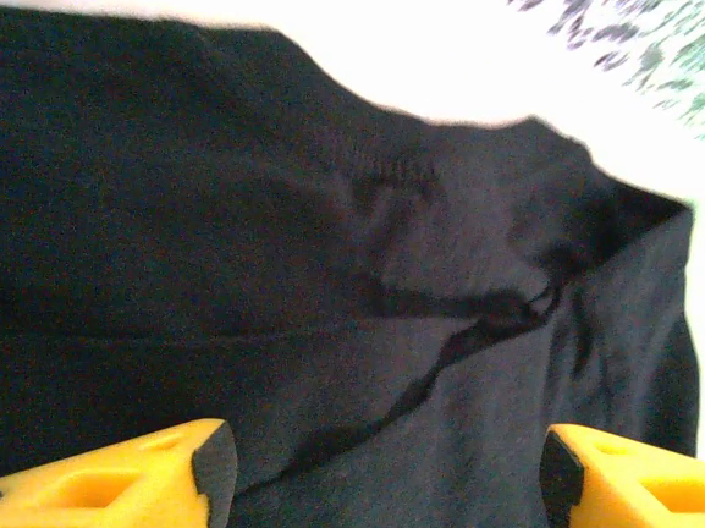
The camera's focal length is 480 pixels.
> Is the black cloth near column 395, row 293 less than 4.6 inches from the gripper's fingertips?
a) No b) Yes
b)
